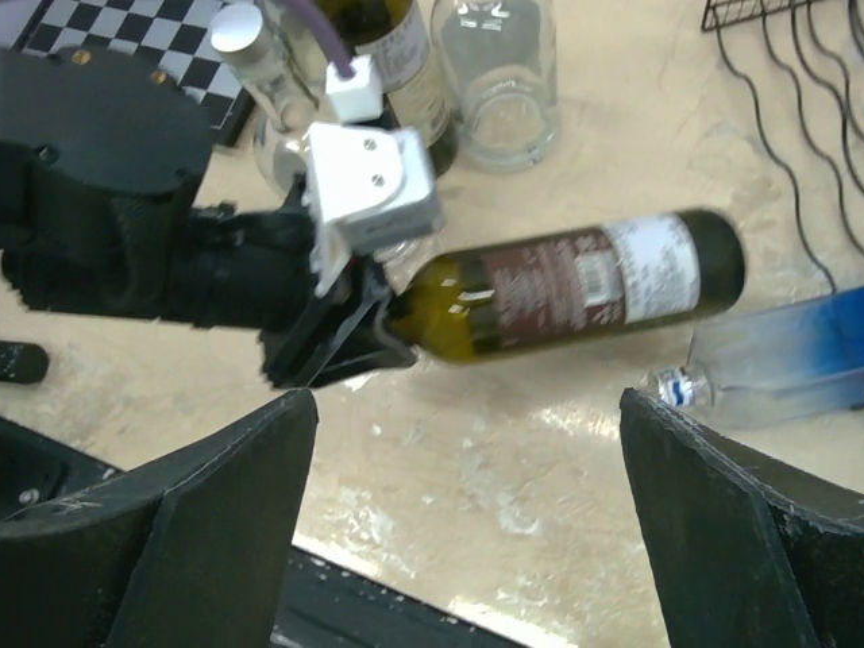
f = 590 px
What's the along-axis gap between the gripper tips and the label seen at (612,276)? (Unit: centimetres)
17.7
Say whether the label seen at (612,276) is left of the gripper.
No
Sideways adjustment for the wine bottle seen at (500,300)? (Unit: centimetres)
right: 2.0
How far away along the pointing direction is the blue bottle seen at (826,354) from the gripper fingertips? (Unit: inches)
6.5
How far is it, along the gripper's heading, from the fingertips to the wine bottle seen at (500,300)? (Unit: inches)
6.4
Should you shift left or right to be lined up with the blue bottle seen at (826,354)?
right
